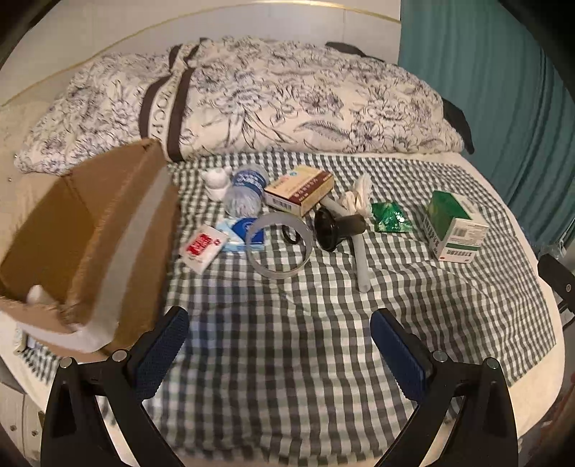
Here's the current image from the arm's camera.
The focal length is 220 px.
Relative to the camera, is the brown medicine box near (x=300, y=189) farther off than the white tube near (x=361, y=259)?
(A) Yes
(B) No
A

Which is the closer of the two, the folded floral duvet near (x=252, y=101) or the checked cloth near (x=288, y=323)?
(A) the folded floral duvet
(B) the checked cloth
B

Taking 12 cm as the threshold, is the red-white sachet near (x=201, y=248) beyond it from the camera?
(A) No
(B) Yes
B

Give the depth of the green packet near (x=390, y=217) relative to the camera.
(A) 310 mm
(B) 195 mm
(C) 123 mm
A

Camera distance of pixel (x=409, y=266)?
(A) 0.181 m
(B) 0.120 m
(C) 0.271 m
C

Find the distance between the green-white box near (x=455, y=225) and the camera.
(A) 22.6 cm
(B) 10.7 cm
A

